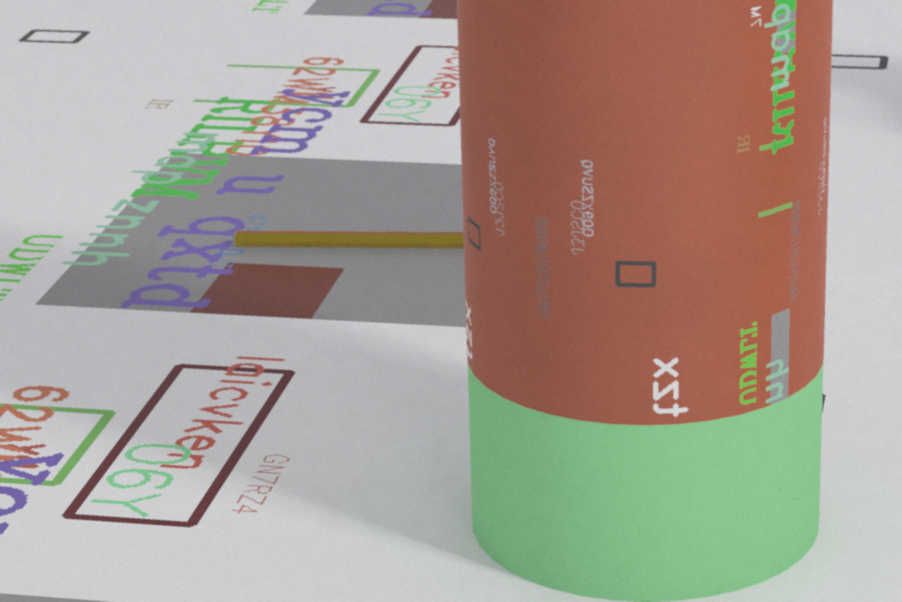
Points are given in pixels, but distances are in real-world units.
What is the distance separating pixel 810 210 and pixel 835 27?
0.412 metres

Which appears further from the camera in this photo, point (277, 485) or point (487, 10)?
point (277, 485)

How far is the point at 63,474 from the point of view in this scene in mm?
614

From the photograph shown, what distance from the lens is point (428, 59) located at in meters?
0.913

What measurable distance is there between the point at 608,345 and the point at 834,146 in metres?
0.304

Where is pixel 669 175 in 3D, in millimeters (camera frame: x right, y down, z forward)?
(42, -24, 514)

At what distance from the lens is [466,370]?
663 mm

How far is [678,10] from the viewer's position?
0.502m

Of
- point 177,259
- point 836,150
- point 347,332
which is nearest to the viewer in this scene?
point 347,332

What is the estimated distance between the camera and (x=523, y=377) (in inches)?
21.33

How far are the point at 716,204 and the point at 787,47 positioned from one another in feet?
0.109

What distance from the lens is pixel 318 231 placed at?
747mm

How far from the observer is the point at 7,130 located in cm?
85.3

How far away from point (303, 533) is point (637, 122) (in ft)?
0.429

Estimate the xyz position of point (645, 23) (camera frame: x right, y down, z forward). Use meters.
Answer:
(0.037, -0.052, 0.503)

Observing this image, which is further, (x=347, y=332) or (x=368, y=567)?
(x=347, y=332)

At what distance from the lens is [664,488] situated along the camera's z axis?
53.9 cm
